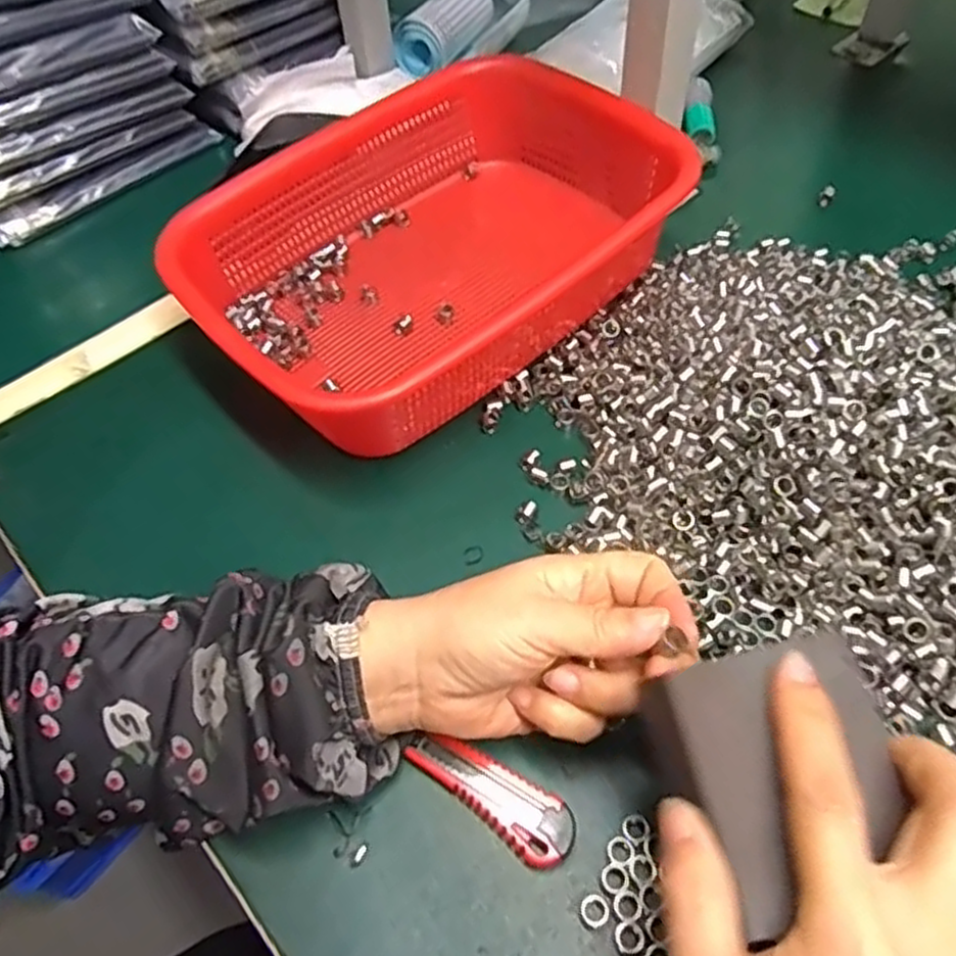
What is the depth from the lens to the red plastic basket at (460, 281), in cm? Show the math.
Edges: (247, 374), (628, 99)
Physical size across the line of sight ≈ 28.2 cm
Size in pixels = √((628 − 247)² + (374 − 99)²) = 470 px
Focal length ≈ 760 px
Distance = focal length × physical size / size in pixels = 760 × 28.2 / 470 = 45.6 cm
